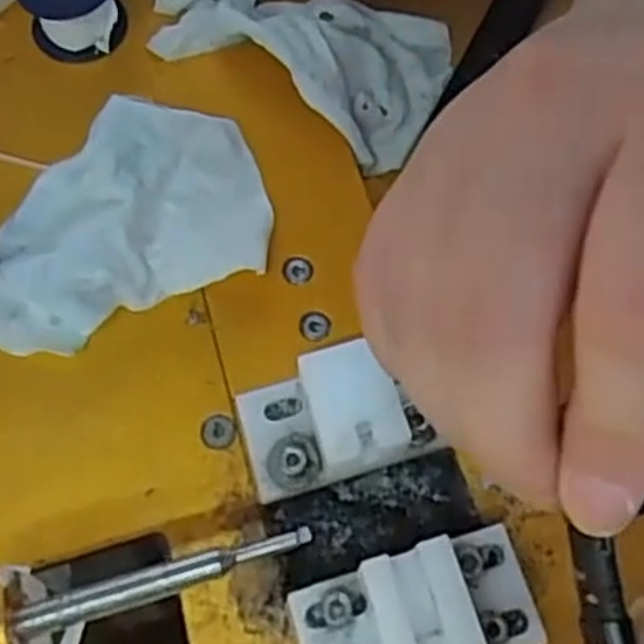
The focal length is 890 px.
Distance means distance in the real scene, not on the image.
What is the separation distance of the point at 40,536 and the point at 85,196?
8.3cm

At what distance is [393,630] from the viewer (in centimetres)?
19.4

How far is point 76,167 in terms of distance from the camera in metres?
0.23

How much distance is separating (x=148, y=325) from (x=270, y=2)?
114 millimetres

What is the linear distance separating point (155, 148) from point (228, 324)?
0.167 ft

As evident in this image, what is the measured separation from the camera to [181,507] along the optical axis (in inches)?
8.91

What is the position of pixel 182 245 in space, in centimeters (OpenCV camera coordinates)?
(-3.7, -2.1, 23.5)

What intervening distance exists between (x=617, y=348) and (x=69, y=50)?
20.9 centimetres

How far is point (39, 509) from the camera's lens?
0.23 metres

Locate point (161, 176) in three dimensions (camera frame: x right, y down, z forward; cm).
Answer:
(-4.4, -4.0, 23.8)

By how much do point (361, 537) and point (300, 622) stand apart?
0.094ft

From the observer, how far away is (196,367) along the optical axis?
9.39 inches

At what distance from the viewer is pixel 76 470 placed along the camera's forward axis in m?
0.23

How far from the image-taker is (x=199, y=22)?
0.862 ft

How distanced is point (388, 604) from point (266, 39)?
0.15 m

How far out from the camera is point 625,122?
0.13m

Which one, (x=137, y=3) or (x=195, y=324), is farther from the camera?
(x=137, y=3)

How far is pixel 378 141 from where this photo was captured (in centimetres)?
26.0

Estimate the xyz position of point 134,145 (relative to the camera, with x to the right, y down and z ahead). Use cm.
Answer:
(-5.0, -4.7, 23.1)
